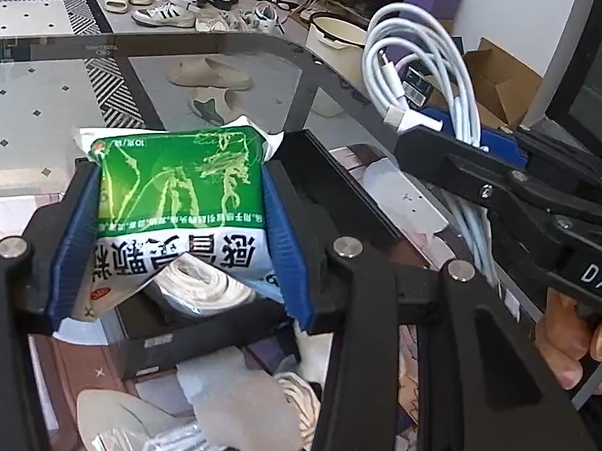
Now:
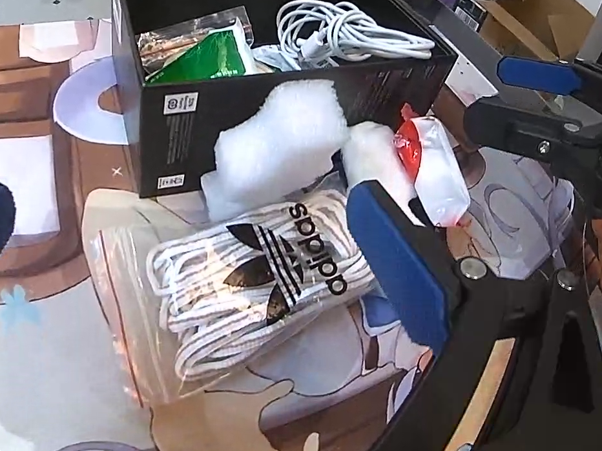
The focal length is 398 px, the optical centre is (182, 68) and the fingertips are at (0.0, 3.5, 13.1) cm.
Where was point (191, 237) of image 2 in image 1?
[176, 434]
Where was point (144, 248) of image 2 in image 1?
[138, 444]
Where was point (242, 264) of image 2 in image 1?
out of view
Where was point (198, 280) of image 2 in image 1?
out of view
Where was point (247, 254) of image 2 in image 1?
[224, 443]
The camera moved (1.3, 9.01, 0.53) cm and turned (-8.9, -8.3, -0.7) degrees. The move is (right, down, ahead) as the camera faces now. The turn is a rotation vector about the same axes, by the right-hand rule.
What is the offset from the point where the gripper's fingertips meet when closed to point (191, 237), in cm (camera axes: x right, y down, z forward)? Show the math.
Match in image 1: (176, 434)
Lens distortion: too large to triangulate
Depth ≈ 15.3 cm
Right of the camera ≈ 0.4 cm
Down from the camera ≈ 7.0 cm
Offset = (right, down, depth) - fingertips = (0.4, 7.0, 15.3) - (0.0, 3.5, 13.1) = (0.4, 3.5, 2.2) cm
Between the fingers? no
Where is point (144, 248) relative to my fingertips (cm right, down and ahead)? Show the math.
Match in image 1: (138, 444)
Lens distortion: too large to triangulate
Depth ≈ 15.0 cm
Right of the camera ≈ -1.6 cm
Down from the camera ≈ 7.4 cm
Offset = (right, down, depth) - fingertips = (-1.6, 7.4, 15.0) - (0.0, 3.5, 13.1) = (-1.6, 3.9, 1.9) cm
Between the fingers? no
